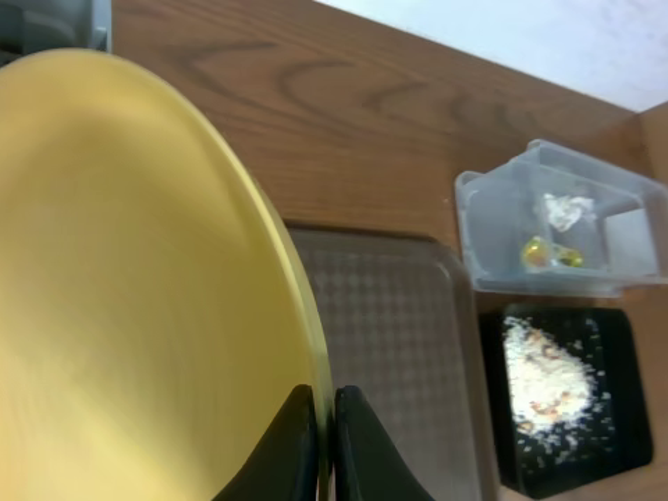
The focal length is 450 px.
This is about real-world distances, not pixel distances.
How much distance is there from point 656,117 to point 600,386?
57.1 centimetres

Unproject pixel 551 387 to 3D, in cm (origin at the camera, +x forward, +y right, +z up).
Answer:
(52.6, 25.1, -15.9)

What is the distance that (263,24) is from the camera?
422mm

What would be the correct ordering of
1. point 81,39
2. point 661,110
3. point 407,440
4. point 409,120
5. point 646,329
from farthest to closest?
point 661,110, point 646,329, point 409,120, point 407,440, point 81,39

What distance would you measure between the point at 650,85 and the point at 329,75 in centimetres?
64.3

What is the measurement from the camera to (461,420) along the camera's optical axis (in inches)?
17.48

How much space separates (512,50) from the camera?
2.013 ft

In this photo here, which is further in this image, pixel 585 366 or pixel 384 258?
pixel 585 366

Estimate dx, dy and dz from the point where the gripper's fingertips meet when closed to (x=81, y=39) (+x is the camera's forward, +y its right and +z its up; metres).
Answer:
(0.158, -0.141, 0.155)

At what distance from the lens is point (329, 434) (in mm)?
81

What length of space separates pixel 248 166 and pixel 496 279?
0.298 metres

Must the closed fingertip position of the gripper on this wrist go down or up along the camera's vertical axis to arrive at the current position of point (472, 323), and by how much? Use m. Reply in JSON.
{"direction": "down", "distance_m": 0.041}

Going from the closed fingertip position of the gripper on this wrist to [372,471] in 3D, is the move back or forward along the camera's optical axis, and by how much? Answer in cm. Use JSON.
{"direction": "back", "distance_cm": 3.4}

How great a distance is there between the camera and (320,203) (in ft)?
1.348

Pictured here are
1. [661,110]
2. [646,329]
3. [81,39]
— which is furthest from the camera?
[661,110]

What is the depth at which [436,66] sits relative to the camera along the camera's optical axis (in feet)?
1.823

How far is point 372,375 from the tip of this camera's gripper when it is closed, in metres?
0.314

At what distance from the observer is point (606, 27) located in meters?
0.592

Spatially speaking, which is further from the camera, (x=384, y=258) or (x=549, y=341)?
(x=549, y=341)

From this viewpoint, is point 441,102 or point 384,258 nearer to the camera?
point 384,258

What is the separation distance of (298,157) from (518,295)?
12.27 inches

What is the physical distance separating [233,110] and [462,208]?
27.2 centimetres

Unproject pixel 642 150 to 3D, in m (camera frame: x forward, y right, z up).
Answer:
(0.848, 0.571, 0.184)

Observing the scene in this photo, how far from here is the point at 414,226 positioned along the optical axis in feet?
1.543

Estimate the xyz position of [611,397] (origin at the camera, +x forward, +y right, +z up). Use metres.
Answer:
(0.593, 0.360, -0.191)

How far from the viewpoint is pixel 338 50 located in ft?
1.535

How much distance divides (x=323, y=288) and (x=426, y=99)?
10.94 inches
